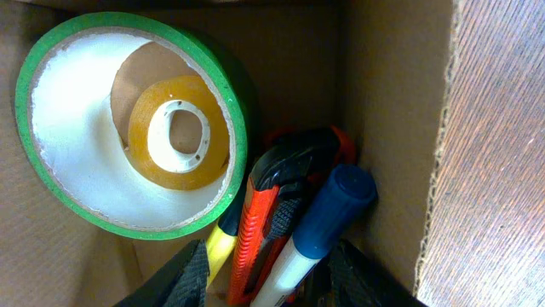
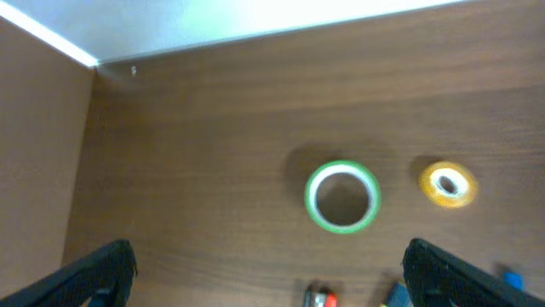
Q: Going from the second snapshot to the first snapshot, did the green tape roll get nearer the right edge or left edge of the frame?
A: left edge
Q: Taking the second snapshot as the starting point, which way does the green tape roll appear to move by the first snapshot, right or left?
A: left
